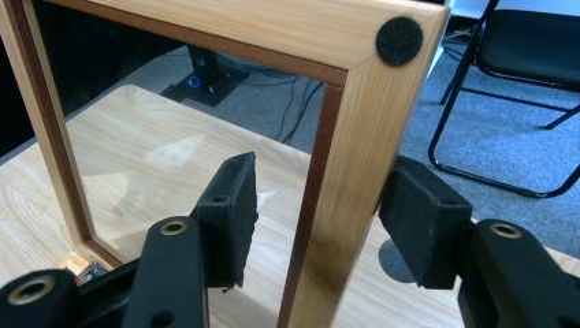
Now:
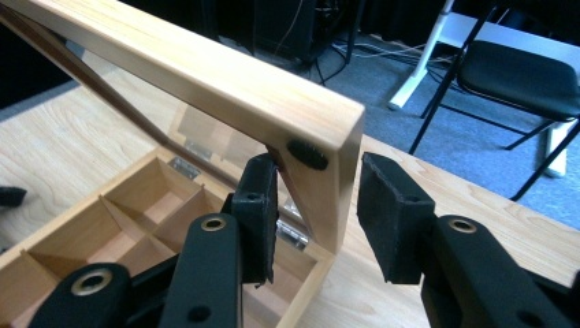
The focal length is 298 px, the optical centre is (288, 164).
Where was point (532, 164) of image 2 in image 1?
[579, 143]
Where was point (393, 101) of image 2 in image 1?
hidden
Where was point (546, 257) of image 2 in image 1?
out of view
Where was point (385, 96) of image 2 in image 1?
hidden
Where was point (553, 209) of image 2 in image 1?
out of view
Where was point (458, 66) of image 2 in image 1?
[478, 42]
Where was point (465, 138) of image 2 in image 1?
[494, 122]
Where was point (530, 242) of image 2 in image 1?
out of view
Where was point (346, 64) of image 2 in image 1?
hidden
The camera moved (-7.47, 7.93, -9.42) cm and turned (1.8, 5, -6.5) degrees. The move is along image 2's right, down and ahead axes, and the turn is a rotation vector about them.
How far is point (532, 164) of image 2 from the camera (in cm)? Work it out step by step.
Match in image 1: (579, 143)
Lens distortion: small
Corrected for the turn = (579, 143) rotated by (-1.8, -5, 6.5) degrees = (532, 183)
Disparity in y = 183 - 164 = 19 px
Pixels from centre = 183 - 164 = 19 px
Depth = (focal length * move down - pixels from centre * move ahead) / disparity = (298 * 7.93 - 19 * (-9.42)) / 19 = (2363.14 - (-178.98)) / 19 = 2542.12 / 19 = 133.8 cm
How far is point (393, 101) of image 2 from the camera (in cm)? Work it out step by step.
Match in image 1: hidden, so can't triangulate
Depth ≈ 150.5 cm
